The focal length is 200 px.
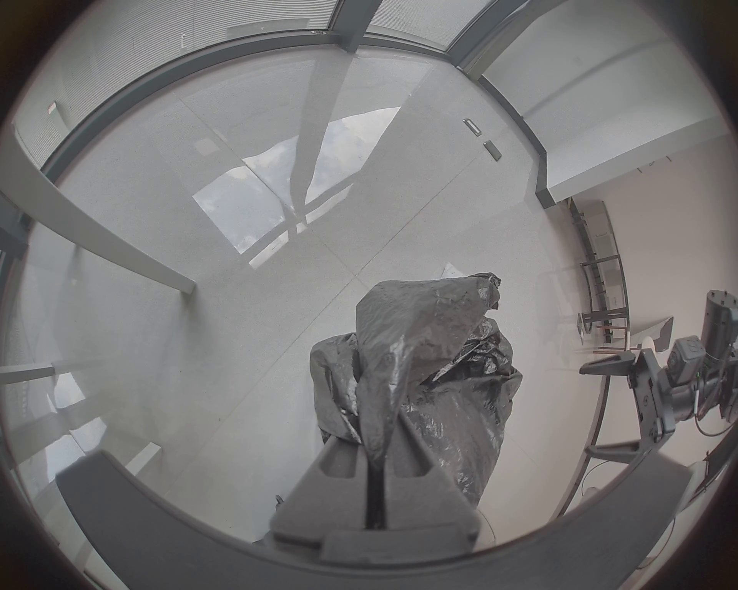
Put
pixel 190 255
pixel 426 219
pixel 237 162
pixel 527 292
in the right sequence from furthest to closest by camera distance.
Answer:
pixel 527 292 > pixel 426 219 > pixel 237 162 > pixel 190 255

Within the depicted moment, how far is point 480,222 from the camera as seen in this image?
61.8 centimetres

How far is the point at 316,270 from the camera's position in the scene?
0.376m

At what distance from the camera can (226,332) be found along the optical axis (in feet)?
0.973

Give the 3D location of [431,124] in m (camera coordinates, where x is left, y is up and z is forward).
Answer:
(-0.250, 0.691, 0.623)

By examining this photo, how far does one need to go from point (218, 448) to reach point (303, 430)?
16.8 centimetres

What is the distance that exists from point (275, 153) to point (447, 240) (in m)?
0.494

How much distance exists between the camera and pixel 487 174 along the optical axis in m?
0.721

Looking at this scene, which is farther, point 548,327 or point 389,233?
point 548,327

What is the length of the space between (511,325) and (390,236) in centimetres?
52.9

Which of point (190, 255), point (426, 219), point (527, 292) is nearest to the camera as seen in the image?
point (190, 255)

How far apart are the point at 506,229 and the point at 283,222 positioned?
821 millimetres

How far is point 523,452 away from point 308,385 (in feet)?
3.186

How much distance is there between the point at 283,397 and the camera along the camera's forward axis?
31.8 cm

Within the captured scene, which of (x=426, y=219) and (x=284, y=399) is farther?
(x=426, y=219)

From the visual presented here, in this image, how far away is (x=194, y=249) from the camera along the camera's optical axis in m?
0.286

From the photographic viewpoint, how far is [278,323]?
0.335 metres

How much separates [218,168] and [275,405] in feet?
1.613

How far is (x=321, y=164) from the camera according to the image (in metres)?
0.410

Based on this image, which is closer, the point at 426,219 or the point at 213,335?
the point at 213,335

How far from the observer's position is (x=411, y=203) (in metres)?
0.498

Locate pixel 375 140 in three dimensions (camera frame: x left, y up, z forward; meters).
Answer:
(-0.019, 0.452, 0.488)

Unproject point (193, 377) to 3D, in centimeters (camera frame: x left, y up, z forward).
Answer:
(30.3, -14.1, 25.8)
